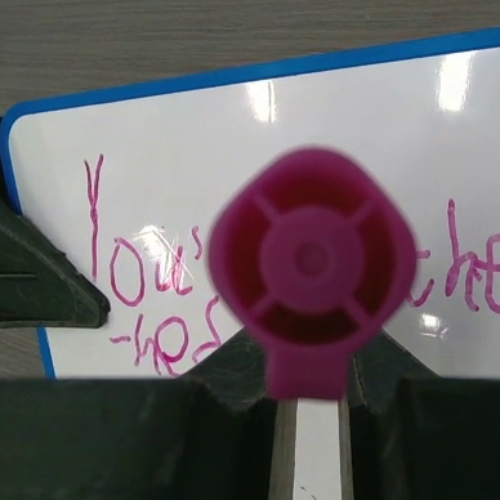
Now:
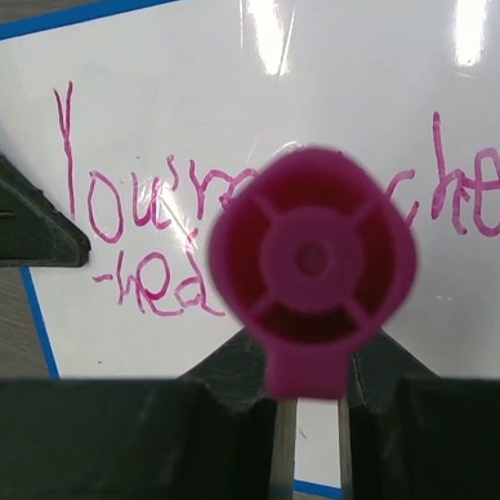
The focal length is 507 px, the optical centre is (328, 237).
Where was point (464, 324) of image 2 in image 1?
hidden
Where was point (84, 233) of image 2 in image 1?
[104, 295]
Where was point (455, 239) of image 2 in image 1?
[468, 315]
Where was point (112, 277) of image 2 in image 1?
[130, 339]
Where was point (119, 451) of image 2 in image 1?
on the gripper
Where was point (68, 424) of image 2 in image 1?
on the gripper
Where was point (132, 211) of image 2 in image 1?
[154, 277]
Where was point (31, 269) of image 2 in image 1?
[48, 330]
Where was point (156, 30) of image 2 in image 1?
[188, 113]
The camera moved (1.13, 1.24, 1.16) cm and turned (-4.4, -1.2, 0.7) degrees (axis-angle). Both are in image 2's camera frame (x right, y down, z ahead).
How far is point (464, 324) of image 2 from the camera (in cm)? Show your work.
In image 1: hidden, so can't triangulate
Depth ≈ 17.5 cm
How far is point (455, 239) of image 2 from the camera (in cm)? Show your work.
In image 1: (468, 315)
Lens distortion: small
Corrected for the turn = (468, 315) rotated by (4.4, 1.2, -0.7) degrees = (479, 274)
Disparity in y = 274 − 239 = 35 px
Pixels from centre = 274 − 237 = 37 px
Depth = (focal length × move down − pixels from centre × move ahead) ÷ disparity = (507 × 1.24 − 37 × 1.16) ÷ 35 = (628.68 − 42.92) ÷ 35 = 585.76 ÷ 35 = 16.7 cm
